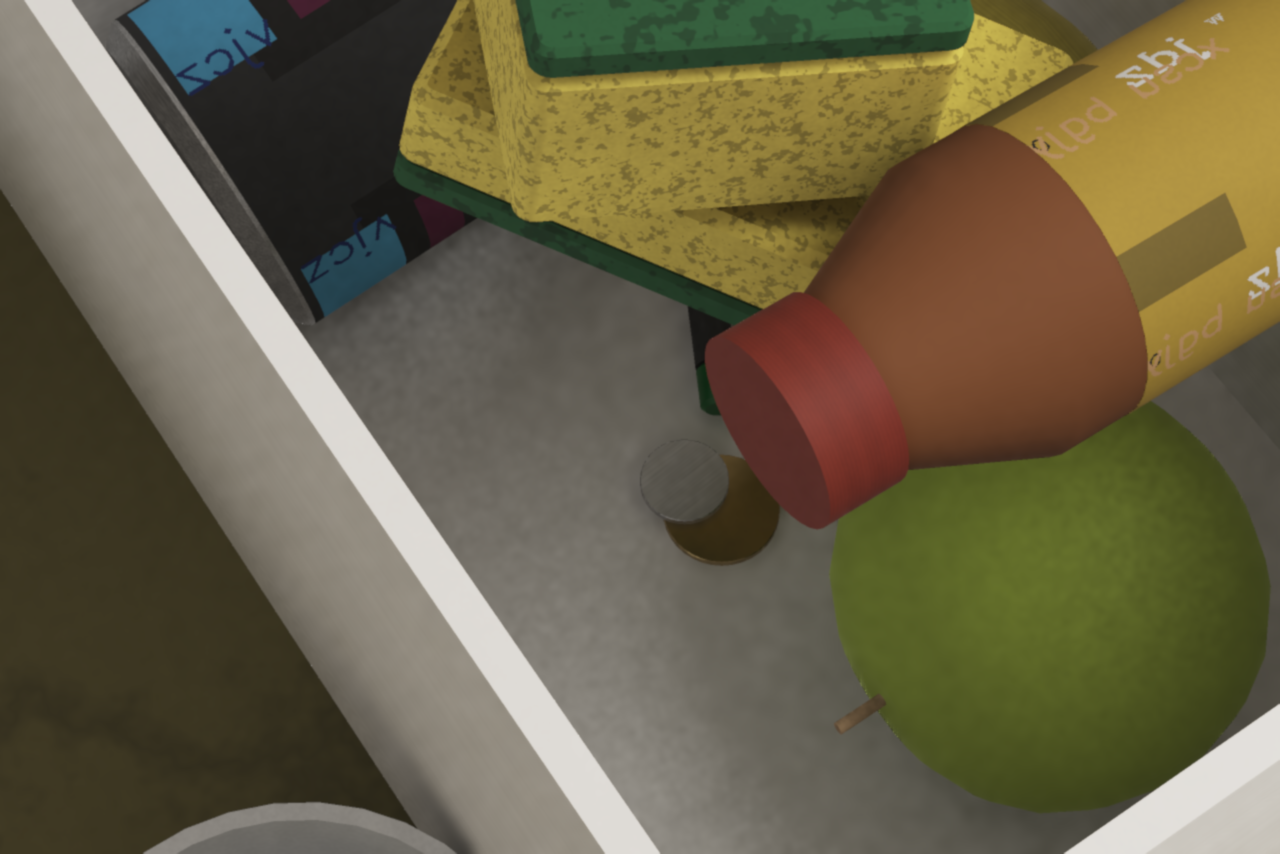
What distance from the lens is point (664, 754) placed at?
0.504 metres

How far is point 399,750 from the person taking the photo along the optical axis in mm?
438

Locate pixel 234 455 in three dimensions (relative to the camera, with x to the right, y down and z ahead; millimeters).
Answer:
(-66, 5, 409)

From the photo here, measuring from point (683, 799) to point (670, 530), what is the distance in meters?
0.057

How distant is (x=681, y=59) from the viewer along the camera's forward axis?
0.335m

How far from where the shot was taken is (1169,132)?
33.6 centimetres

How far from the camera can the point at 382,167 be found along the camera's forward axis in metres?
0.492

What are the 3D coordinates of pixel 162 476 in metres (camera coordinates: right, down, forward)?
(-0.102, 0.011, 0.533)

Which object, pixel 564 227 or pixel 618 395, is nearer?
pixel 564 227

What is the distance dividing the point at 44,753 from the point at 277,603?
5.7 centimetres

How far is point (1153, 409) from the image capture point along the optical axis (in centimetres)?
45.9

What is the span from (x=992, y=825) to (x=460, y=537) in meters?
0.124

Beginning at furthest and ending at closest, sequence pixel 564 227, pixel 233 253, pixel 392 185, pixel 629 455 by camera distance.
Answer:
pixel 629 455
pixel 392 185
pixel 564 227
pixel 233 253

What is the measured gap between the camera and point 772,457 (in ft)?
1.127

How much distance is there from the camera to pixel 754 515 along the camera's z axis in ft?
1.716

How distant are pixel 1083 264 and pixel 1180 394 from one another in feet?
0.707

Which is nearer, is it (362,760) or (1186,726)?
(1186,726)
